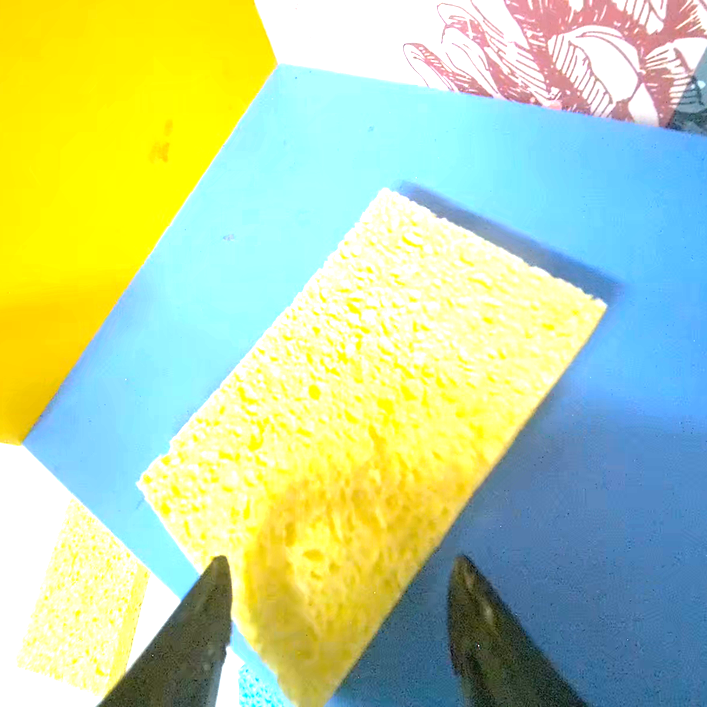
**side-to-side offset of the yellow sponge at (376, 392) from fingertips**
0.011 m to the right

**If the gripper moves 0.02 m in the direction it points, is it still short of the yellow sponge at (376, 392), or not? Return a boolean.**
true

